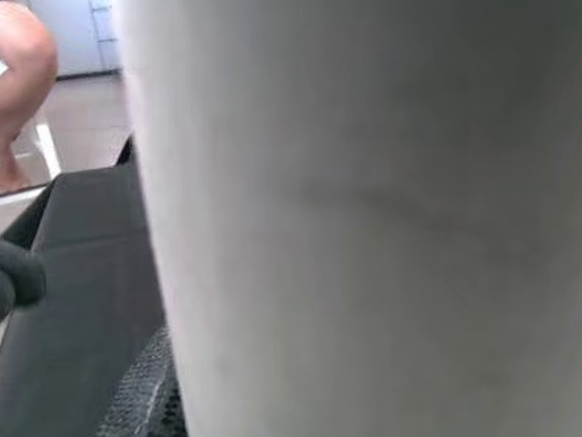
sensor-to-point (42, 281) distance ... 0.176 m
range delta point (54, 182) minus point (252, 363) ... 0.479 m
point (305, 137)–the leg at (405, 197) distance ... 0.011 m
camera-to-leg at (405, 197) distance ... 0.052 m
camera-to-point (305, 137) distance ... 0.053 m
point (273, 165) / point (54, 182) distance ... 0.539 m
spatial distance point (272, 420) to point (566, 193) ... 0.039 m
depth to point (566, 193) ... 0.051 m
